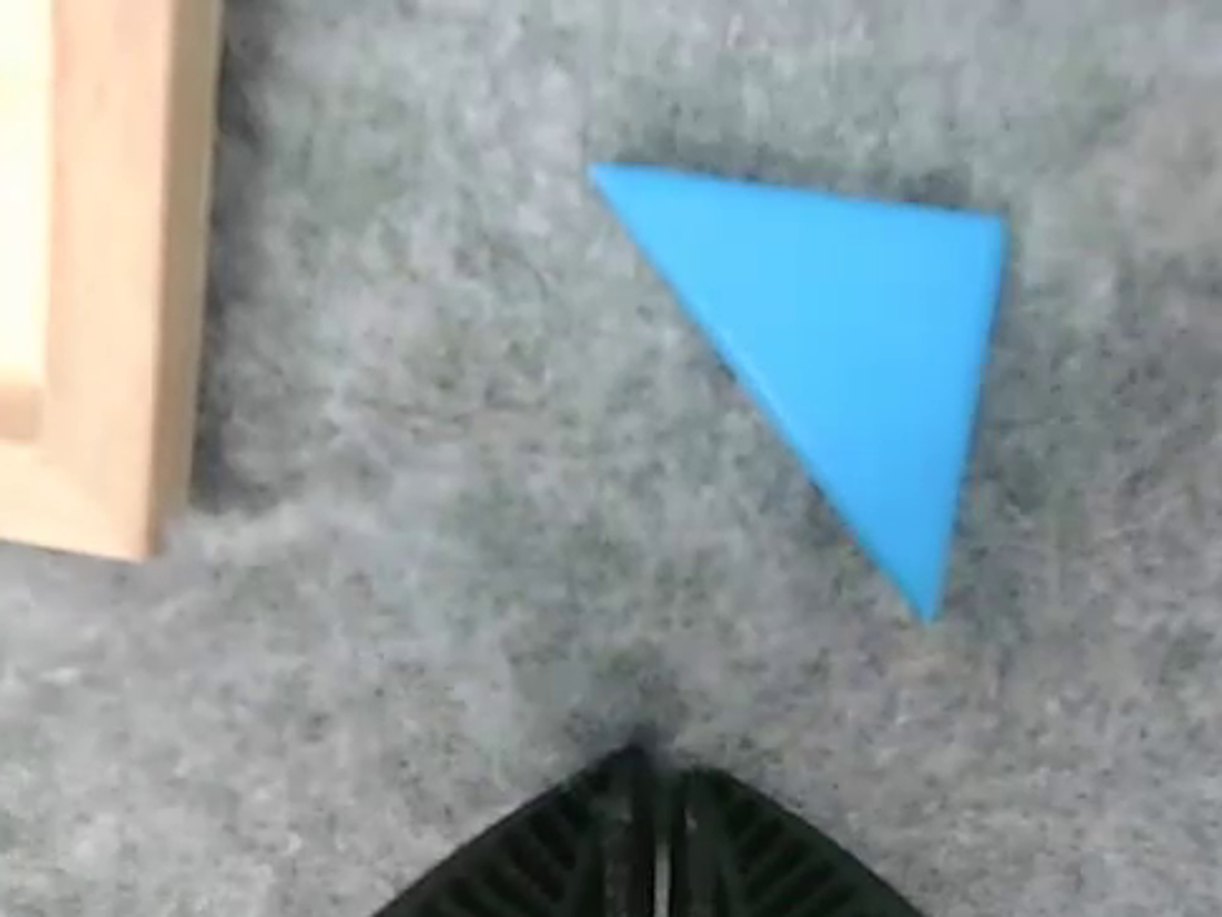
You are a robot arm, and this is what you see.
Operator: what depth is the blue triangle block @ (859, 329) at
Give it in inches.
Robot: I'd say 3.7 inches.
